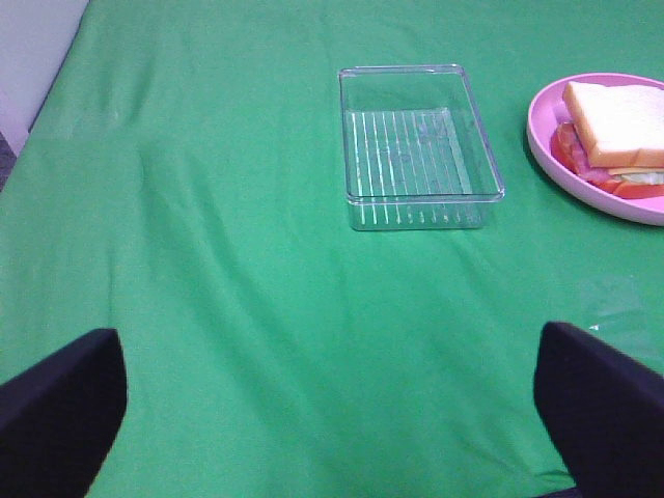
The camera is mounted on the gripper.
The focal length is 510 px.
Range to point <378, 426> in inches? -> Roughly 13.9 in.
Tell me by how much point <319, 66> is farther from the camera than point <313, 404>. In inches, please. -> Roughly 10.4 in.
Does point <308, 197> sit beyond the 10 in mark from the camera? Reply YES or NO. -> YES.
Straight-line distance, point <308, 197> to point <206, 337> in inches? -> Roughly 6.5 in.
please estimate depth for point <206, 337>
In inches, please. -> Roughly 15.5 in.
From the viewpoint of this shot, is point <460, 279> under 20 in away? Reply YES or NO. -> YES.
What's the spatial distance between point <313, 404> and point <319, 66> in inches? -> Roughly 16.4 in.
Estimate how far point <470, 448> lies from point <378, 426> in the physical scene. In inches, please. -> Roughly 2.5 in.
